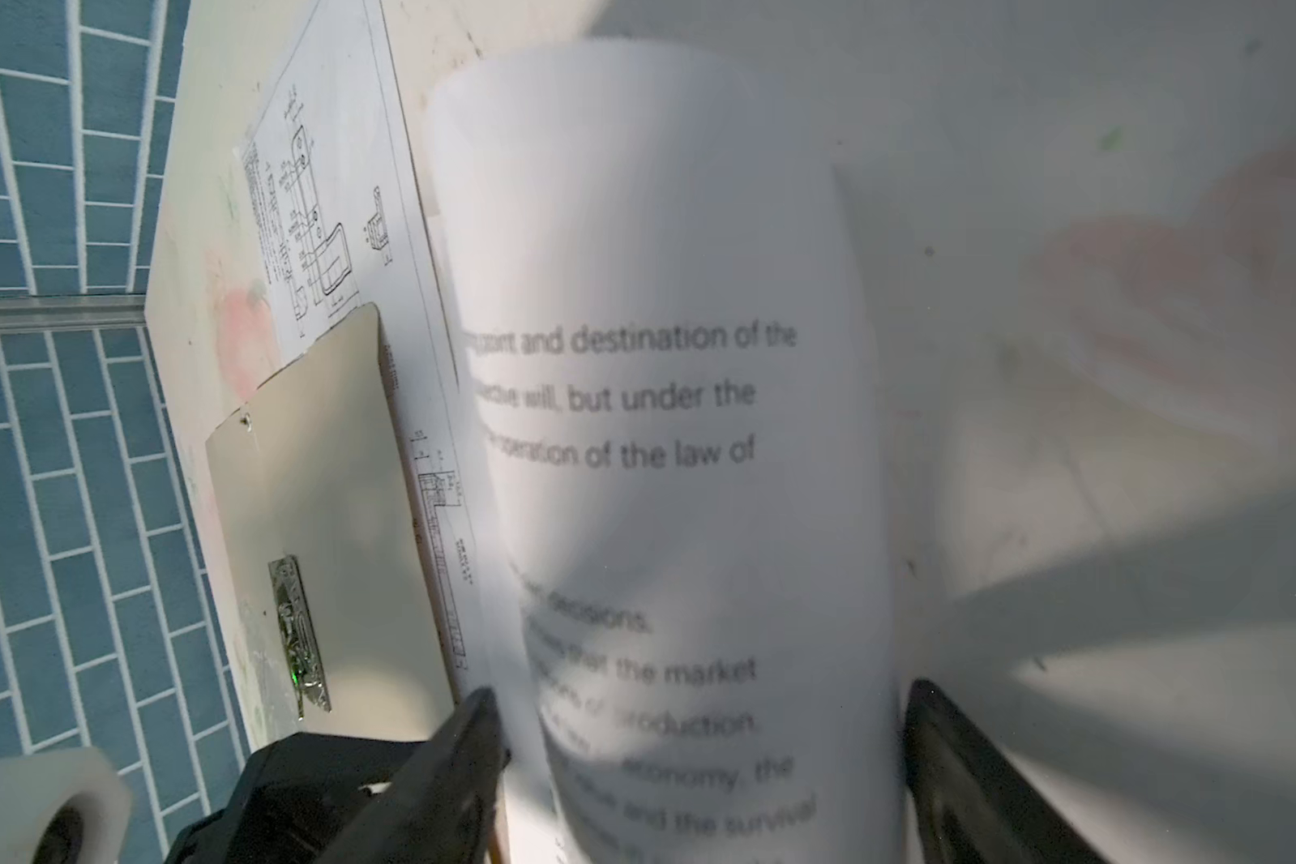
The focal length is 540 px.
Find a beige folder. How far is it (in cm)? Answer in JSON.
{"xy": [306, 481], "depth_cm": 32.3}
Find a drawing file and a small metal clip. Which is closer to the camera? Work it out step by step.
Drawing file: pixel (314, 212), depth ≈ 26.3 cm
Small metal clip: pixel (298, 631), depth ≈ 37.4 cm
Comparison: 26.3 < 37.4
Closer to the camera: drawing file
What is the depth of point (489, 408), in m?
0.082
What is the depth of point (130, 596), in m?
0.686
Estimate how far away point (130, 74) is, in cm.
42.5
